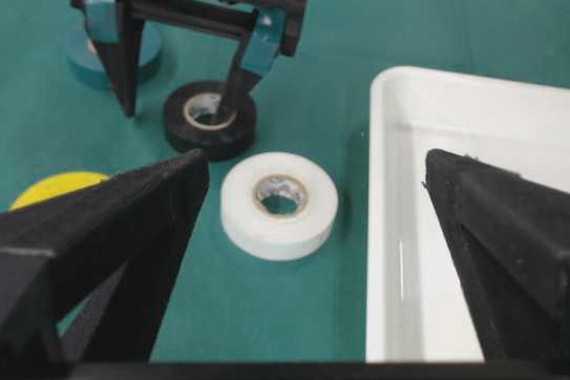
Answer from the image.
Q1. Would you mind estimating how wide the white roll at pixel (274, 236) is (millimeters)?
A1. Approx. 74 millimeters

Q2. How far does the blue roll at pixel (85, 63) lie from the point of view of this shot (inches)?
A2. Approx. 19.8 inches

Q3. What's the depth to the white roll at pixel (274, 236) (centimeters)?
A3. Approx. 42.0 centimeters

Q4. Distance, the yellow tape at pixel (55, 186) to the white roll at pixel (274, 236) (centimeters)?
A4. Approx. 14.0 centimeters

